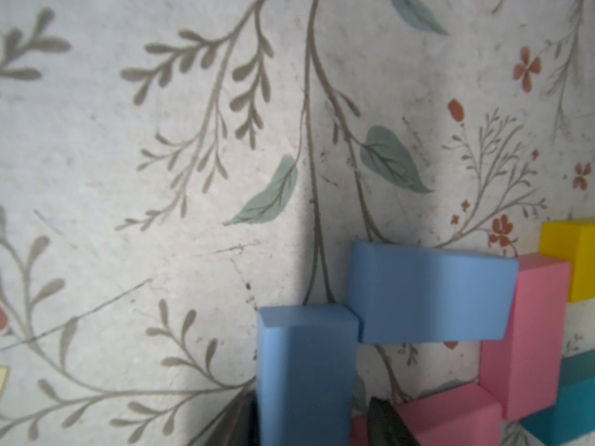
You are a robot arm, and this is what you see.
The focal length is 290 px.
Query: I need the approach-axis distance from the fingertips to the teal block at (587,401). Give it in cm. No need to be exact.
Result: roughly 3cm
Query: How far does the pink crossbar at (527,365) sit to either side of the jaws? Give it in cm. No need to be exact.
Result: 8cm right
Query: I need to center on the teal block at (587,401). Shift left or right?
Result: right
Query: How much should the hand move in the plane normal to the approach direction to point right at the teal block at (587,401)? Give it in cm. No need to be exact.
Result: 13cm right, 3cm down
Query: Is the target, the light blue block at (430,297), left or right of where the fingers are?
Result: right
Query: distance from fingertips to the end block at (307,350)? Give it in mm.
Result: roughly 28mm
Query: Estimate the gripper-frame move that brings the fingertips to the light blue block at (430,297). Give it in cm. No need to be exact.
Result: 4cm right, 3cm up, 2cm forward
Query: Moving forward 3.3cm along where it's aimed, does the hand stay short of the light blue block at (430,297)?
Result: no
